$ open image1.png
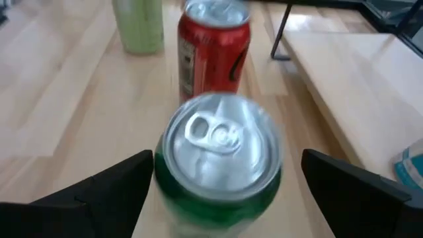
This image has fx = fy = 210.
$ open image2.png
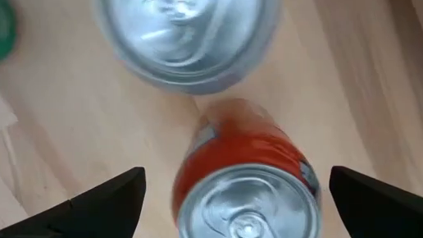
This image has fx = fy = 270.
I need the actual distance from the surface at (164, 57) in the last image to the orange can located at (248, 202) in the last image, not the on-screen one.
roughly 57 mm
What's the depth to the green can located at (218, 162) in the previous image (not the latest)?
roughly 92 mm
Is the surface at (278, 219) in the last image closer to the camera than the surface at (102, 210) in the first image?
nope
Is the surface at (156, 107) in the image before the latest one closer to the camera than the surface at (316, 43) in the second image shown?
nope
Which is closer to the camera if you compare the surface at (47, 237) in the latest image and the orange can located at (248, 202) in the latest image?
the surface at (47, 237) in the latest image
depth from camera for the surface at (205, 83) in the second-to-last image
roughly 197 mm
